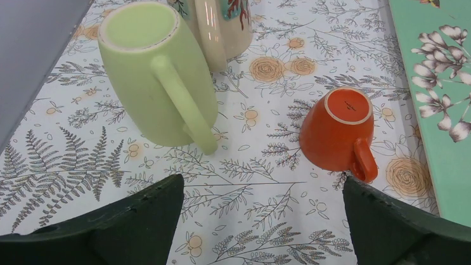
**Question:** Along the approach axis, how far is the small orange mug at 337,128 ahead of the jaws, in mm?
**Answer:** 65 mm

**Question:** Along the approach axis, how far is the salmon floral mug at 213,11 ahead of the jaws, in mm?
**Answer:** 164 mm

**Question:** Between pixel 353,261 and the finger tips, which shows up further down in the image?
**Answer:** Pixel 353,261

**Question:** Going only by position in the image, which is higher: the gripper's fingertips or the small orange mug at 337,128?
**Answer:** The small orange mug at 337,128

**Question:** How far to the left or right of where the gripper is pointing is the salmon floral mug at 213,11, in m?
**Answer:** Left: 0.043 m

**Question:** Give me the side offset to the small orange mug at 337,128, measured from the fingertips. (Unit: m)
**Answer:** Right: 0.058 m

